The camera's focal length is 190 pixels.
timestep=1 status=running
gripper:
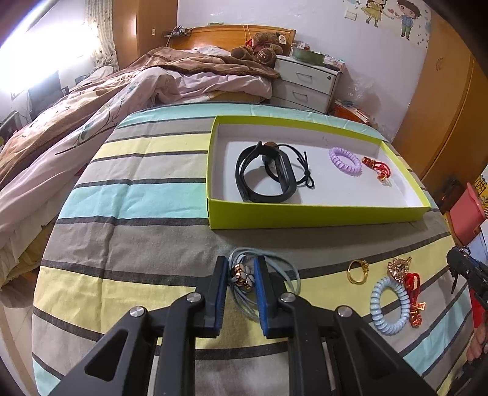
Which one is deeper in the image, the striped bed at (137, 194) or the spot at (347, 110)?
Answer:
spot at (347, 110)
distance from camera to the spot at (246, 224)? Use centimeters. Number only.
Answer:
14.6
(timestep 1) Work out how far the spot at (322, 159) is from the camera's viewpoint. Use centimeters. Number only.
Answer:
22.4
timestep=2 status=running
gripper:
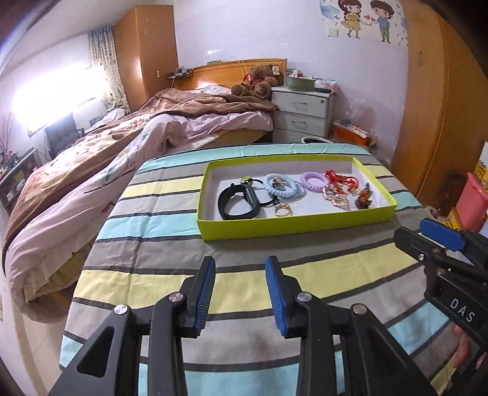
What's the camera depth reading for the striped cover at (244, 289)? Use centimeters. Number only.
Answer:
17.7
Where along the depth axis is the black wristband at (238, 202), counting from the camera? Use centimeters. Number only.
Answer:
27.4
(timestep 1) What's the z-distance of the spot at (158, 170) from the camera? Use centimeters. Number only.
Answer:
18.9
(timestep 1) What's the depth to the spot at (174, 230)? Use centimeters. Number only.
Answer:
14.5
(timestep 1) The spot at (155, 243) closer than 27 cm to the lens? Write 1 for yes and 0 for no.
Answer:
1
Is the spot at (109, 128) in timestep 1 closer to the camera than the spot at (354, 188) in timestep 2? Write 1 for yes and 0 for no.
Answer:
0
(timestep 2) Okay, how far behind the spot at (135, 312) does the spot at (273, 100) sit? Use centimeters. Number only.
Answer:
103.6
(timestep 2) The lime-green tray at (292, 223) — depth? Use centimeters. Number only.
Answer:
21.0
